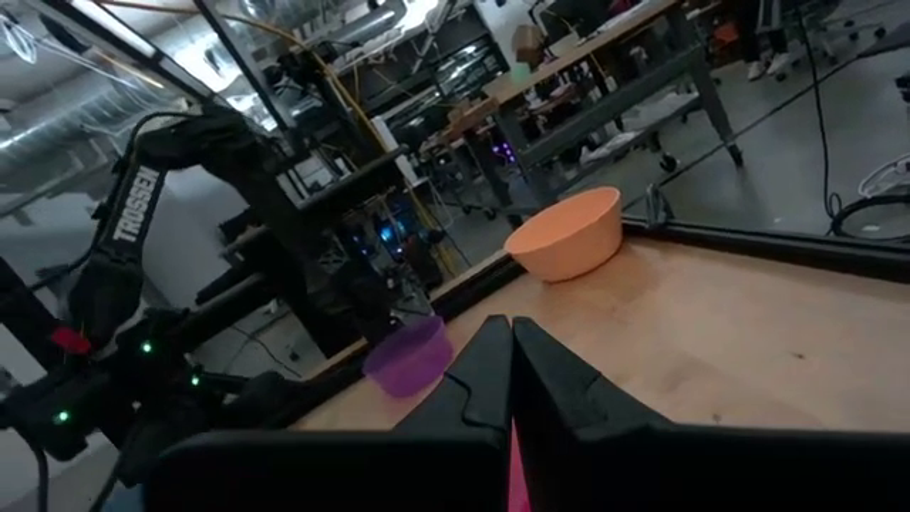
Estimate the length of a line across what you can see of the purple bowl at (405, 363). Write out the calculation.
Actual size: about 9.8 cm
Edge pixels: (377, 380), (446, 336)
Size in the image = sqrt((446 - 377)^2 + (380 - 336)^2) = 82 px
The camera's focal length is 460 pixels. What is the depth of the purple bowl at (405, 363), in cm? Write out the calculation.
Distance = focal length * actual size / size in the image = 460 * 9.8 / 82 = 55.0 cm
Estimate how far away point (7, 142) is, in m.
3.574
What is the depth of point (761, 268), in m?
0.405
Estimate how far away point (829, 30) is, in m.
3.437
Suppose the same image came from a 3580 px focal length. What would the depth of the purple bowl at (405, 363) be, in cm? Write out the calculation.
Distance = focal length * actual size / size in the image = 3580 * 9.8 / 82 = 427.9 cm
